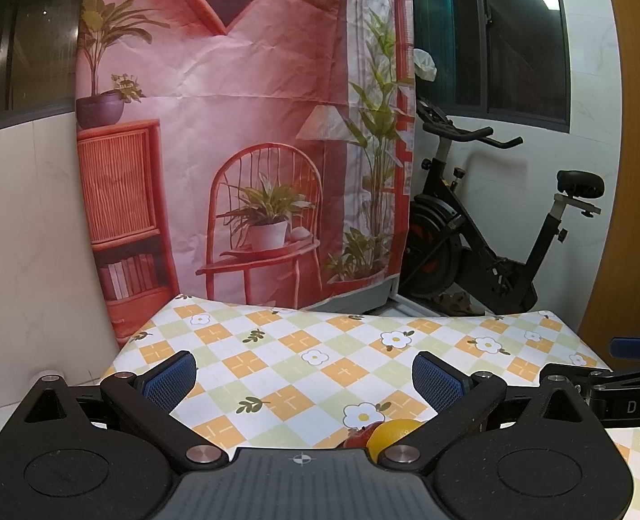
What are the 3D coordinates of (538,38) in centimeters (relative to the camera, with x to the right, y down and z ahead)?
(110.5, -111.6, 113.7)

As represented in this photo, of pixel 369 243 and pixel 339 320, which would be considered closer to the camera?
pixel 339 320

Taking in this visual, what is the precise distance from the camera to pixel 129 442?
5.4 centimetres

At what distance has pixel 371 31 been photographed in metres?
1.058

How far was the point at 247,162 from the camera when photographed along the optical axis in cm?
93.4

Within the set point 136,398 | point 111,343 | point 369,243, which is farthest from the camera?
point 369,243

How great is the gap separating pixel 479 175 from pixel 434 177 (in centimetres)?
30.3

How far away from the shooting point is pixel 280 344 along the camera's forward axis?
1.864ft

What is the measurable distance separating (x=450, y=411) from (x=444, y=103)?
2026mm

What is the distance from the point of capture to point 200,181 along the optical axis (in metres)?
0.860

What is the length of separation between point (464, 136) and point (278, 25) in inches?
29.05

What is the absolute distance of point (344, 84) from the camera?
1064mm

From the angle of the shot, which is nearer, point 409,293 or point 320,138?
point 320,138

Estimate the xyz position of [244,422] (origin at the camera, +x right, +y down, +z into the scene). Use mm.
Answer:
(-97, 212, 396)

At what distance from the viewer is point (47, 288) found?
86.2cm

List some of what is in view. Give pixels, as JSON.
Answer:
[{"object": "red fruit", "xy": [357, 438]}]

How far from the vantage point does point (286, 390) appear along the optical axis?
46.2cm

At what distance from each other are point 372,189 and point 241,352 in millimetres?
941
